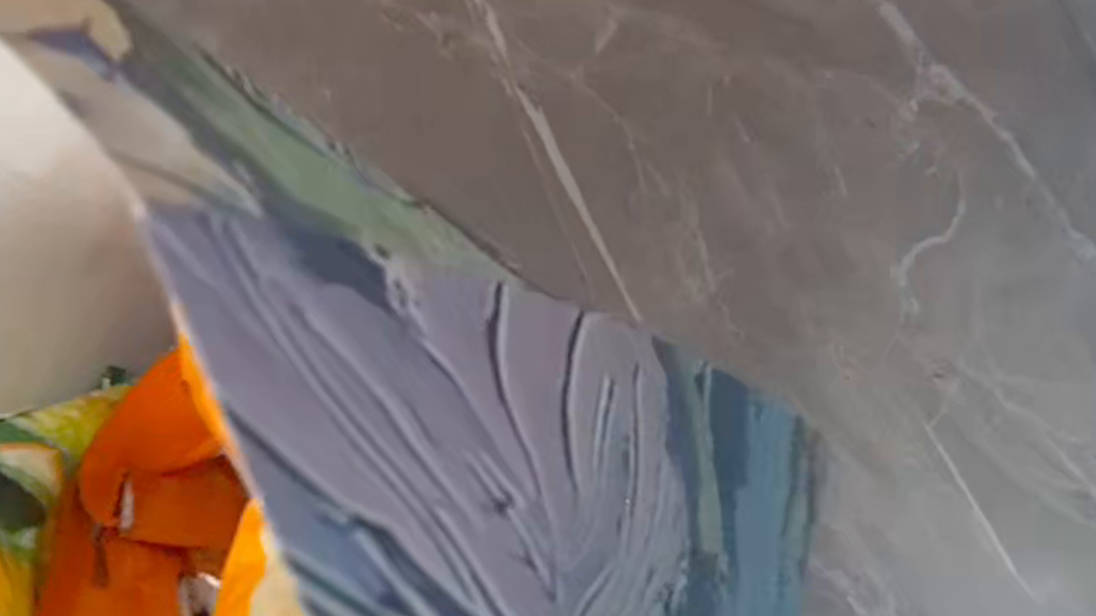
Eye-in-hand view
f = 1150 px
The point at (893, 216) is 0.0 inches above the table.
